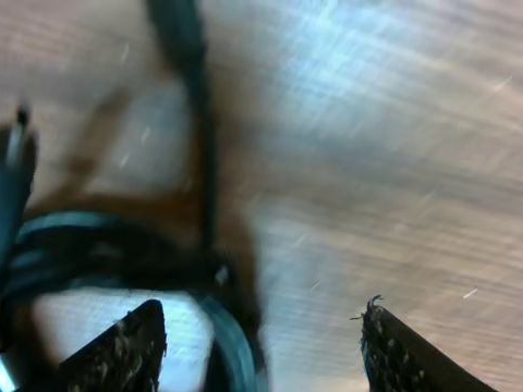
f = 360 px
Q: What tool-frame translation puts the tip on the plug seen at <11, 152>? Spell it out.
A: Three inches left, two inches up, one inch forward
